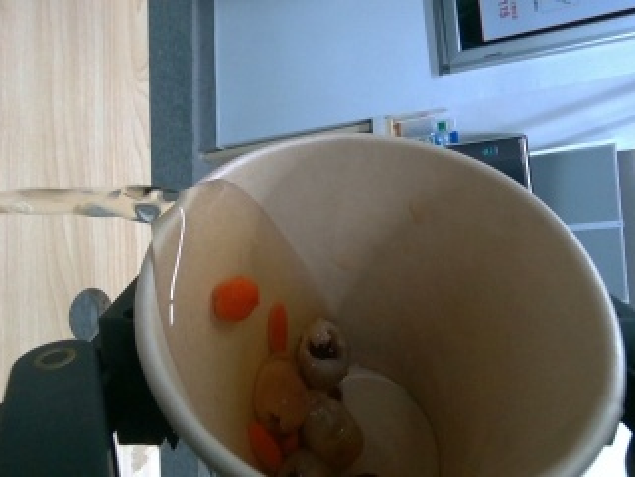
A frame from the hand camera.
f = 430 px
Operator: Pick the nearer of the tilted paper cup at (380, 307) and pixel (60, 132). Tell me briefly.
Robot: Pretty sure it's the tilted paper cup at (380, 307).
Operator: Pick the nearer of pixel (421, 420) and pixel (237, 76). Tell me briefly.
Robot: Pretty sure it's pixel (421, 420).
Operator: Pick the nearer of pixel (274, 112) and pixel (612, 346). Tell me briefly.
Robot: Pretty sure it's pixel (612, 346).
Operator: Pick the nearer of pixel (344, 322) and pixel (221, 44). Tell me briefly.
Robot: Pretty sure it's pixel (344, 322).
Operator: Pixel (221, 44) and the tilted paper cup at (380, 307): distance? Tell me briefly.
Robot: Somewhere around 1.750 m.
